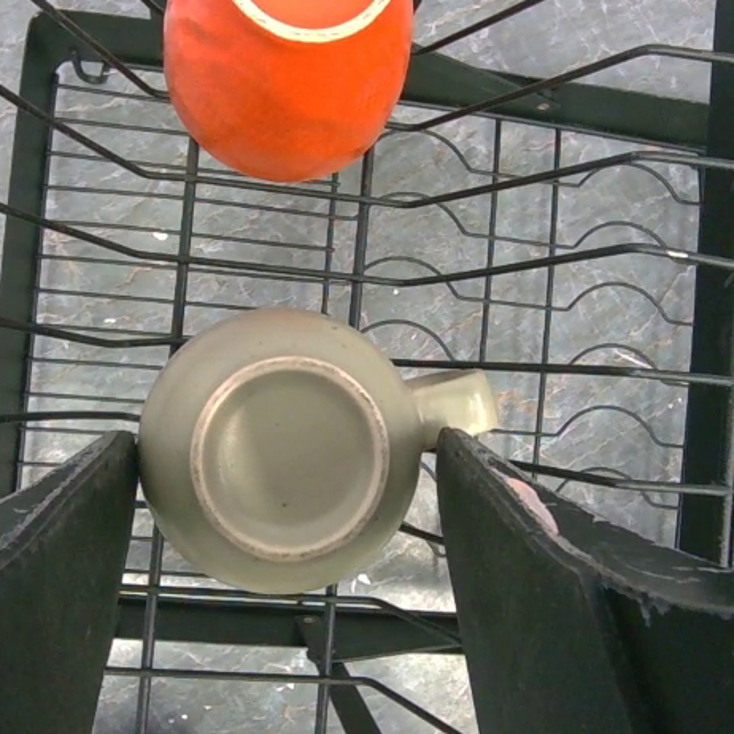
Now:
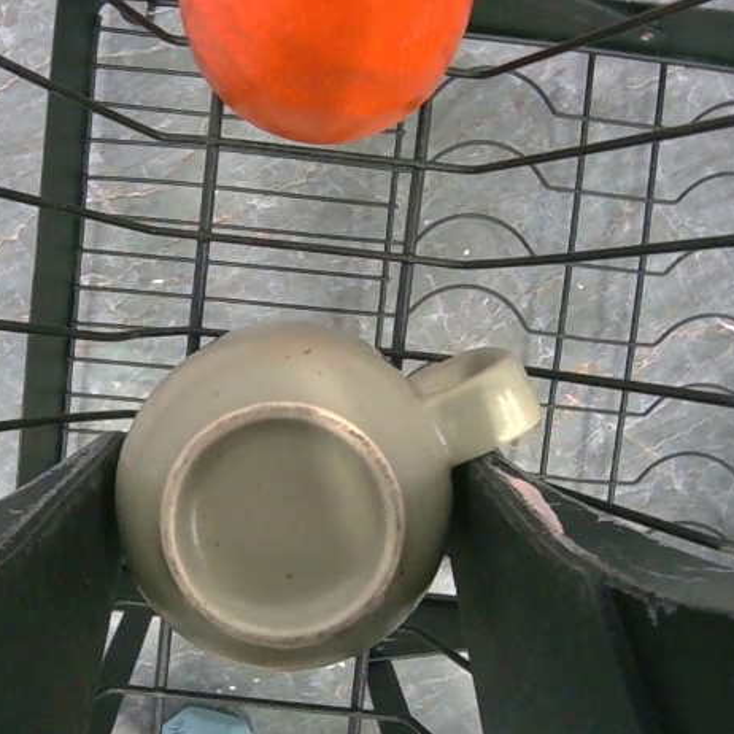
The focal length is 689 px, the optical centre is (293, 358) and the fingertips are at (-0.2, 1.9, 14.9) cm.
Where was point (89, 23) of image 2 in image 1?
[48, 80]
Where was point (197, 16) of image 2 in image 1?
[186, 75]
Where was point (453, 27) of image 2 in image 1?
[393, 90]
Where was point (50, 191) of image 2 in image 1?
[12, 231]
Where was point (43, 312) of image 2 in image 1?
[3, 346]
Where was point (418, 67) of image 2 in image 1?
[367, 120]
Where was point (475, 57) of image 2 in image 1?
[398, 119]
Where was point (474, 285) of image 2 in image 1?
[404, 320]
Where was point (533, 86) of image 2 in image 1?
[449, 146]
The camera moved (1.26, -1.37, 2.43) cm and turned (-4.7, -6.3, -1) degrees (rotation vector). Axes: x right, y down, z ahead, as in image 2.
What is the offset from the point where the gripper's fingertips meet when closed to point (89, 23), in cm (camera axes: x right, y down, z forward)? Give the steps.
Match in image 1: (48, 80)
Lens distortion: small
Corrected for the turn = (48, 80) rotated by (4.7, 6.3, 1) degrees = (128, 19)
Parallax in x = 128 - 89 = 39 px
Pixels from centre = 128 - 293 = -165 px
Depth = (focal length × move right - pixels from centre × move ahead) / parallax = (689 × 1.26 - (-165) × 2.43) / 39 = (868.14 - (-400.95)) / 39 = 1269.09 / 39 = 32.5 cm
Right of the camera ≈ -9.7 cm
Down from the camera ≈ -16.0 cm
From the fingertips = (right, down, depth) - fingertips = (-9.7, -16.0, 32.5) - (-0.2, 1.9, 14.9) = (-9.5, -17.9, 17.6) cm
Between the fingers? no
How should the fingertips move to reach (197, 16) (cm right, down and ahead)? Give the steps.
Match in image 1: (186, 75)
Lens distortion: small
Corrected for the turn = (186, 75) rotated by (4.7, 6.3, 1) degrees = (266, 9)
Parallax in x = 266 - 197 = 69 px
Pixels from centre = 266 - 293 = -27 px
Depth = (focal length × move right - pixels from centre × move ahead) / parallax = (689 × 1.26 - (-27) × 2.43) / 69 = (868.14 - (-65.61)) / 69 = 933.75 / 69 = 13.5 cm
Right of the camera = (x - centre x) × depth / focal length = (197 - 293) × 13.5 / 689 = -1.9 cm
Down from the camera = (y - centre y) × depth / focal length = (16 - 358) × 13.5 / 689 = -6.7 cm
From the fingertips = (right, down, depth) - fingertips = (-1.9, -6.7, 13.5) - (-0.2, 1.9, 14.9) = (-1.7, -8.6, -1.4) cm
Between the fingers? no
